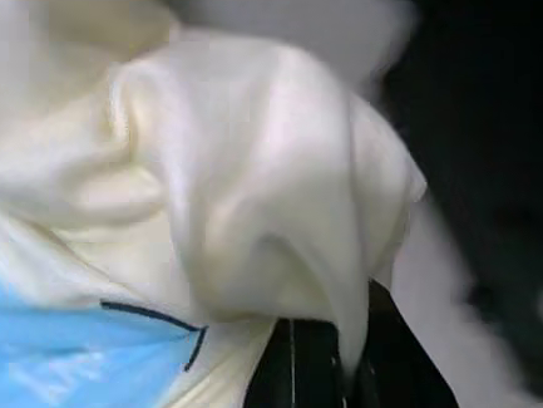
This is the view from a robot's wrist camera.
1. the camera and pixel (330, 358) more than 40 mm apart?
yes
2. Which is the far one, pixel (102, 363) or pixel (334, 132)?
pixel (102, 363)
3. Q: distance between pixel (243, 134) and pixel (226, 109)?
5 mm
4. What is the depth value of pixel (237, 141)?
78 mm
